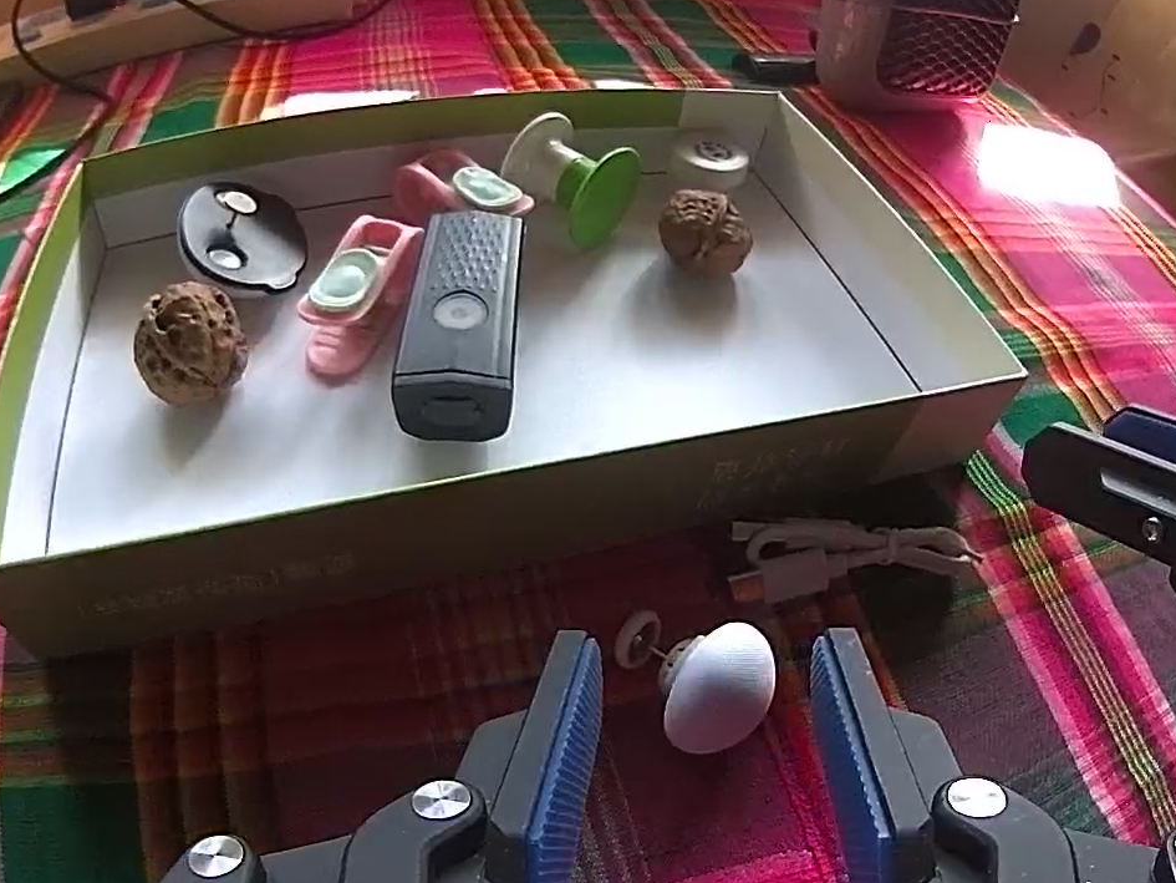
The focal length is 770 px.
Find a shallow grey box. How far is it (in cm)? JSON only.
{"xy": [480, 532], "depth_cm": 14.0}
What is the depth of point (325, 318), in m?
0.16
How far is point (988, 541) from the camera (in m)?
0.19
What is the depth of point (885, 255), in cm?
22.3
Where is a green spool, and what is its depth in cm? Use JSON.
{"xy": [599, 188], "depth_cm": 21.0}
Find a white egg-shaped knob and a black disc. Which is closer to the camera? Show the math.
White egg-shaped knob: pixel (719, 688), depth ~ 13.0 cm
Black disc: pixel (242, 228), depth ~ 18.1 cm
Depths: 13.0 < 18.1
Closer to the camera: white egg-shaped knob
